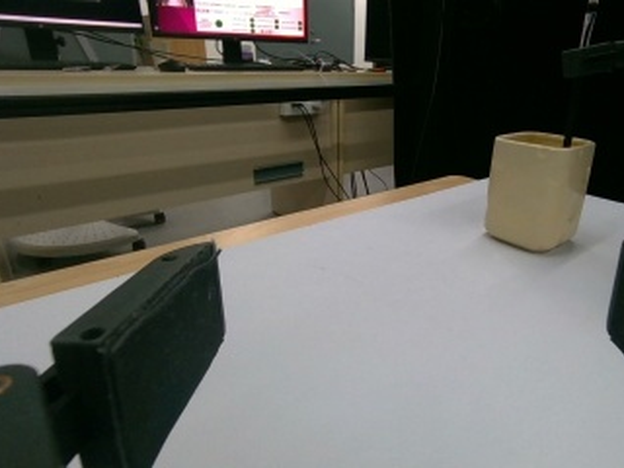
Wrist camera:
will need to grip the cup at (x=539, y=170), how wide is it
(A) 13.6 centimeters (B) 9.6 centimeters
(B) 9.6 centimeters
depth of the cup at (x=539, y=170)
(A) 401.1 centimeters (B) 86.7 centimeters (C) 186.5 centimeters (D) 40.3 centimeters
(D) 40.3 centimeters
